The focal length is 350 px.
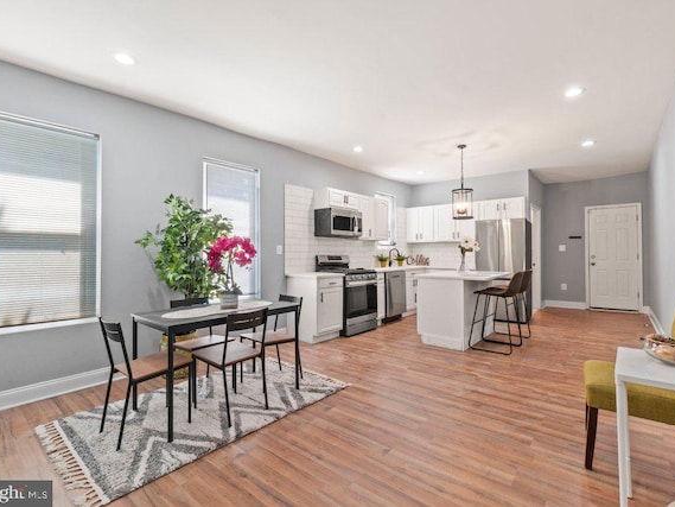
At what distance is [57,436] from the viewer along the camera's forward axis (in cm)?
232

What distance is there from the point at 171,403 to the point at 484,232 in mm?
5522

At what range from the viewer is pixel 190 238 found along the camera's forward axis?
345cm

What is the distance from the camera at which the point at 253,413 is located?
257 centimetres

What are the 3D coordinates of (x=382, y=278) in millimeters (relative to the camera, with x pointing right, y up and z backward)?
(746, -409, -5664)

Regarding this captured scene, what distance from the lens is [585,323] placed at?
5.52m

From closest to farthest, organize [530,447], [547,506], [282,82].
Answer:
1. [547,506]
2. [530,447]
3. [282,82]

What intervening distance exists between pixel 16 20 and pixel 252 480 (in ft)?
10.7

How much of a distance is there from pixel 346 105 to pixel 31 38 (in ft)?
8.29

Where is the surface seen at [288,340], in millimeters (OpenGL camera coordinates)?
(-430, -772, -3102)

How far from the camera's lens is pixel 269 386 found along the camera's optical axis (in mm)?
3059

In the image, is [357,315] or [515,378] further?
[357,315]

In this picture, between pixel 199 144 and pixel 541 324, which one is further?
pixel 541 324

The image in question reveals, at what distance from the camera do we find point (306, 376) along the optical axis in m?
3.29

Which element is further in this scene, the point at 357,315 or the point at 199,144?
the point at 357,315

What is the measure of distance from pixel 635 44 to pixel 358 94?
2.19 meters

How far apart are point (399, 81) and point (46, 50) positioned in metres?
2.79

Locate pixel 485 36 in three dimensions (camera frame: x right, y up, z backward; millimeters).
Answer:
(1065, 1556, -2443)

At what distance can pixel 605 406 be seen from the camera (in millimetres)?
1748

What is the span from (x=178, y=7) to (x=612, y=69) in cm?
339

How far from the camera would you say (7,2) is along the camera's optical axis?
221cm

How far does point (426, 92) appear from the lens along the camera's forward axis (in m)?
3.32

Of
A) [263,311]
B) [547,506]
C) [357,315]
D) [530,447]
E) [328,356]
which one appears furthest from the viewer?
[357,315]
